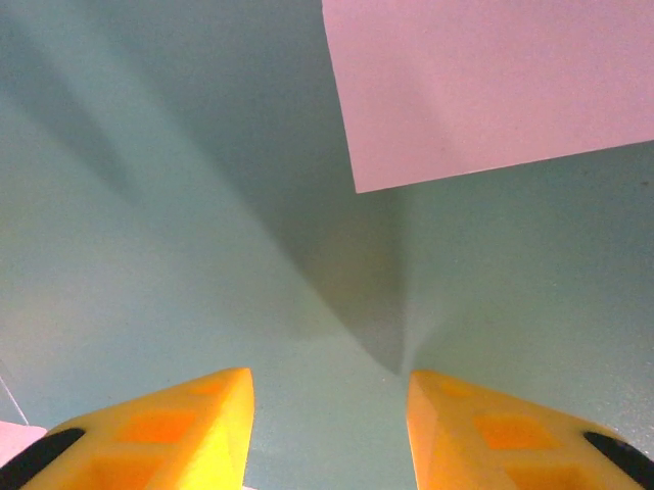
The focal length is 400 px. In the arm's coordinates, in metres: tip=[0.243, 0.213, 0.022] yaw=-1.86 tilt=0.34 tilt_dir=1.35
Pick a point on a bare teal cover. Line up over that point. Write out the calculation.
Bare teal cover: pixel (153, 255)
Spot straight below the gripper: (343, 360)
Gap right in the picture ≈ -0.053 m
Gap up in the picture ≈ 0.021 m
Picture right, in the arm's axes = (cos(yaw), sin(yaw)) = (cos(-1.86), sin(-1.86)) = (-0.285, -0.958)
Picture up, in the arm's axes = (-sin(yaw), cos(yaw)) = (0.958, -0.285)
Move = gap right × picture right + gap up × picture up = -0.053 × (-0.285, -0.958) + 0.021 × (0.958, -0.285) = (0.035, 0.045) m
New position = tip + move = (0.243, 0.213) + (0.035, 0.045) = (0.278, 0.258) m
Distance to move = √(0.035² + 0.045²) = 0.057 m
Lined up before moving (within 0.02 m)? 0.057 ≥ 0.02, so no
